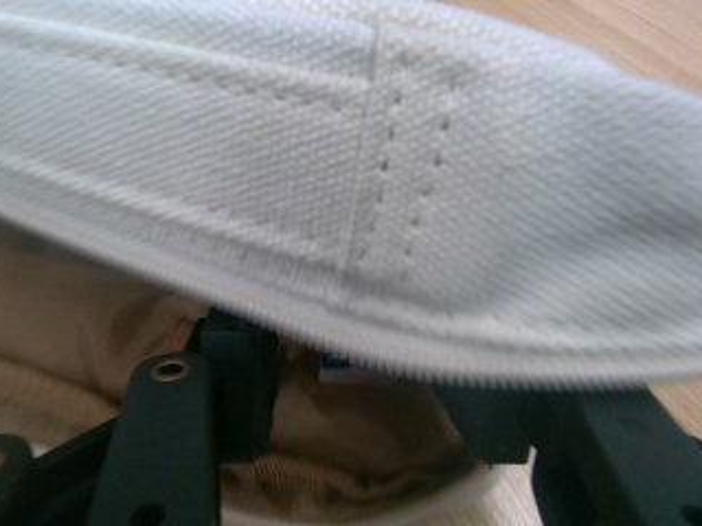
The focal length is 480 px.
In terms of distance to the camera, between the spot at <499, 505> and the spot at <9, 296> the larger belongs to the spot at <9, 296>.
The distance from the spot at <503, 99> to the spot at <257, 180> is 31 mm.
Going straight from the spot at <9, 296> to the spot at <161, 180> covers 104 mm.
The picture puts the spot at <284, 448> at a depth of 98 mm.
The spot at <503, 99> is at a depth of 56 mm.
